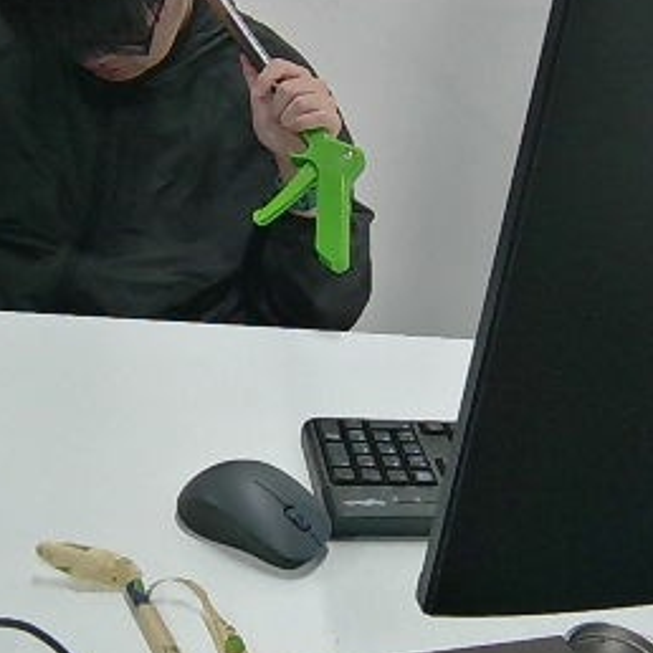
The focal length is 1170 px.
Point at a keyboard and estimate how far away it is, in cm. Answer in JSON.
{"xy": [380, 472], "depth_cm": 82.7}
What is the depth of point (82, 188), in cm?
128.8
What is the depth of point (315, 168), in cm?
105.5
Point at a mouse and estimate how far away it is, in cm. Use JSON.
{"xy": [244, 504], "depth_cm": 75.6}
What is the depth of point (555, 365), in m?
0.442
